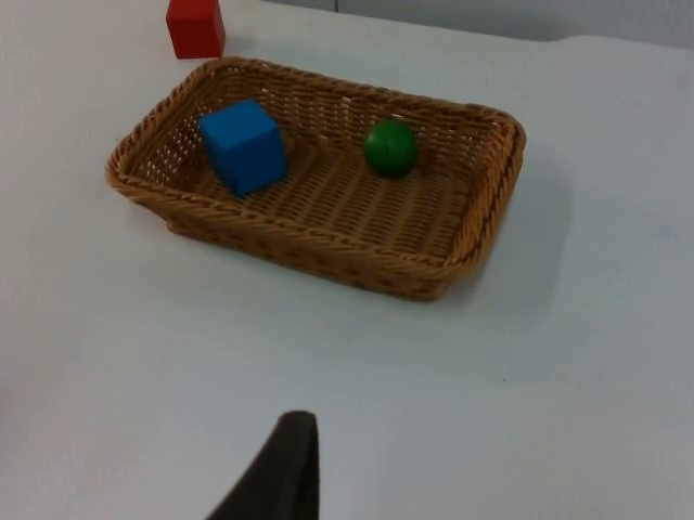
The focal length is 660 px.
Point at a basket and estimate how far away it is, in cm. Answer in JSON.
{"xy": [403, 237], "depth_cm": 50.5}
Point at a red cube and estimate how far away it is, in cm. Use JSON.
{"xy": [193, 21], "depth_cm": 67.9}
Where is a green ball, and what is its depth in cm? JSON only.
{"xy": [392, 141], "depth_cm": 53.0}
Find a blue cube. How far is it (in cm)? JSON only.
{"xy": [242, 138], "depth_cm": 51.1}
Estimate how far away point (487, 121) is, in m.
0.53
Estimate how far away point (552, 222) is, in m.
0.53
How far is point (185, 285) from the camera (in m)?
0.50
